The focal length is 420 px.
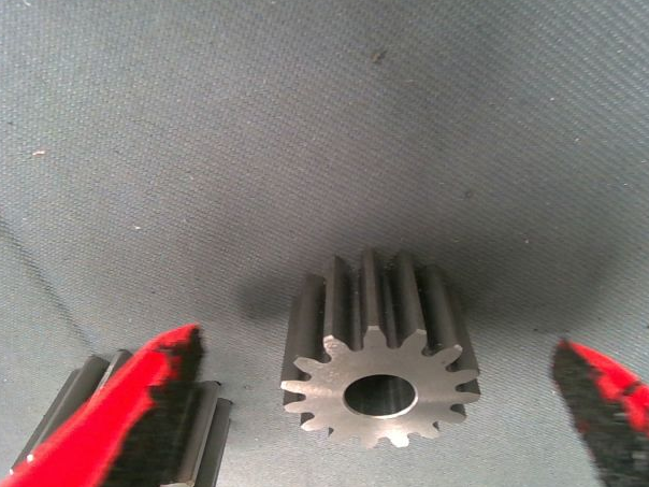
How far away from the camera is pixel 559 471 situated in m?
0.16

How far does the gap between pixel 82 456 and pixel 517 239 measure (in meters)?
0.09

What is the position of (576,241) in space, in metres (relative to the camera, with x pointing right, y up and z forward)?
(0.059, 0.001, 0.095)

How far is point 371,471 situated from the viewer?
16.3cm

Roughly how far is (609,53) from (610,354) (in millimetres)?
88

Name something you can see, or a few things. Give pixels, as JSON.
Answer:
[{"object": "larger gear", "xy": [80, 399]}]

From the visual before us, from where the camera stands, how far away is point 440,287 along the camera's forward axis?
93 millimetres

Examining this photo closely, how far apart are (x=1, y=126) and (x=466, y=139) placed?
0.09m

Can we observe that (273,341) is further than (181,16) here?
Yes

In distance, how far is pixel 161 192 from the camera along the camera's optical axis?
9.0cm

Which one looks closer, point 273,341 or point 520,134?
point 520,134

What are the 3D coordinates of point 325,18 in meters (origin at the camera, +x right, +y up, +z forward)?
(0.000, 0.038, 0.070)

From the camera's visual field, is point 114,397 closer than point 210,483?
Yes

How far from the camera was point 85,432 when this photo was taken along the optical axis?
0.06 meters

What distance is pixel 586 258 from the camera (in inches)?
3.86

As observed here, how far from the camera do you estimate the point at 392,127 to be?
3.17 inches

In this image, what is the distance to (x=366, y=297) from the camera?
84 millimetres

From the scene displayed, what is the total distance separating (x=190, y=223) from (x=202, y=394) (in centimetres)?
6.1
